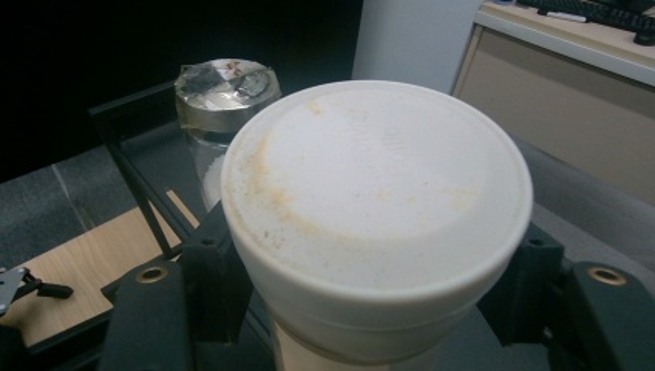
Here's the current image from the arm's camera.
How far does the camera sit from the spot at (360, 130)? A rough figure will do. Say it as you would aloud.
Three inches
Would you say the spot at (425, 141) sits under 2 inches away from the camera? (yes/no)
No
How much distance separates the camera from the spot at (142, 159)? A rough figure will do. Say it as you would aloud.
Ten inches
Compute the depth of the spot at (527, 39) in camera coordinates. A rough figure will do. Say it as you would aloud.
Forty inches
